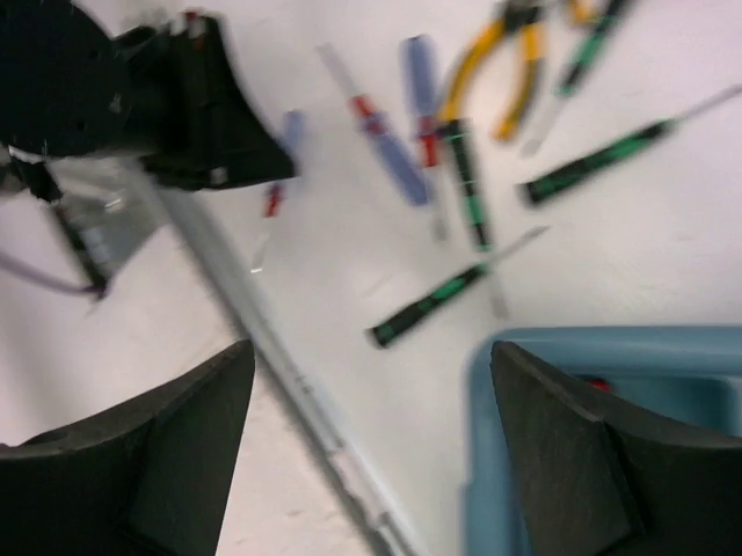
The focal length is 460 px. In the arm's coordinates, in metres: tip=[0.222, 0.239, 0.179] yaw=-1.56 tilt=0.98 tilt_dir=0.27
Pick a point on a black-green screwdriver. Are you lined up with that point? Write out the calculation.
Black-green screwdriver: pixel (435, 304)
Where the gripper would land if lowered straight down: (466, 336)
Gap right in the picture ≈ -0.021 m
Gap up in the picture ≈ 0.023 m
Picture right, in the arm's axes = (cos(yaw), sin(yaw)) = (cos(-1.56), sin(-1.56)) = (0.011, -1.000)
Picture up, in the arm's axes = (-sin(yaw), cos(yaw)) = (1.000, 0.011)
Move = gap right * picture right + gap up * picture up = -0.021 * (0.011, -1.000) + 0.023 * (1.000, 0.011) = (0.023, 0.021) m
New position = tip + move = (0.222, 0.239) + (0.023, 0.021) = (0.245, 0.260) m
Distance to move = sqrt(0.023^2 + 0.021^2) = 0.031 m
Lined up (within 0.02 m)? 0.031 >= 0.02, so no
